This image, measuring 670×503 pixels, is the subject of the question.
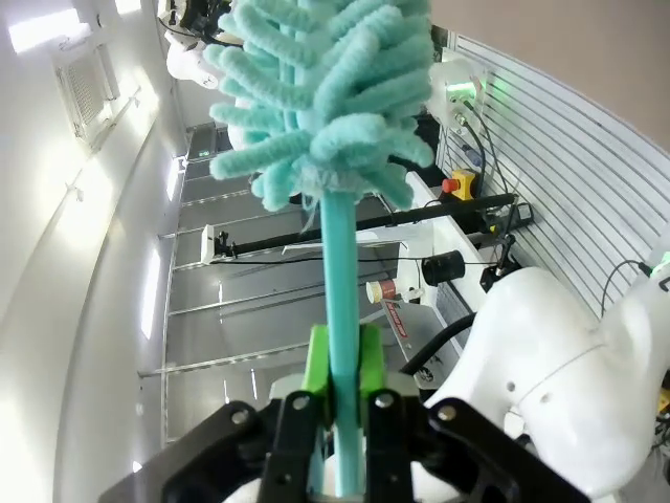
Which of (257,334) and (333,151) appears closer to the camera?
(333,151)

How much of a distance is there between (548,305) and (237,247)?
48.9 centimetres

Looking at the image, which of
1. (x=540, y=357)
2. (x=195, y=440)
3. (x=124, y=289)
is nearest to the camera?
(x=195, y=440)

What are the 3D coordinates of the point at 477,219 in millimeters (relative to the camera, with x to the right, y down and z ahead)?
(403, -114, 1009)

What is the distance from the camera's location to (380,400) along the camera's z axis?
10.2 centimetres

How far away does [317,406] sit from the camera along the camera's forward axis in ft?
0.336

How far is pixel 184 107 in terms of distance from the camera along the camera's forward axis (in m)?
5.635

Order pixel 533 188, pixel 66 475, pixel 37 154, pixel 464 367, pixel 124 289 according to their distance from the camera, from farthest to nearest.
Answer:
pixel 124 289
pixel 37 154
pixel 66 475
pixel 533 188
pixel 464 367

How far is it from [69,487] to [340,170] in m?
2.156

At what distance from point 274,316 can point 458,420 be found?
3322 millimetres

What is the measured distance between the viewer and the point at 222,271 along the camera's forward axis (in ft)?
12.056

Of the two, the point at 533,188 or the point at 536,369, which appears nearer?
the point at 536,369

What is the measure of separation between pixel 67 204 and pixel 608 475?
2721 mm

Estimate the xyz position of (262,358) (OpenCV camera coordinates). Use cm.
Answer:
(-59.9, 81.4, 300.3)

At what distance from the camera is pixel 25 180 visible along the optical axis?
1.554 meters

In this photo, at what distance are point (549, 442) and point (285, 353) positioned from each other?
2.912 m

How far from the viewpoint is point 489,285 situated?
870 mm

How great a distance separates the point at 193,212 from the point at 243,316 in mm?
1729

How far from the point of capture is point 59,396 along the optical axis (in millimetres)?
1495

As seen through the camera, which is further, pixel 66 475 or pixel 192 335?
pixel 192 335

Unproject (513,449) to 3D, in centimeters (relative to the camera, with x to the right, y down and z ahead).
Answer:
(4.5, 4.7, 7.9)

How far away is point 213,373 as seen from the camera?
286.0 cm

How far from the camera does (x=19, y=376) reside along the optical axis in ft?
4.056
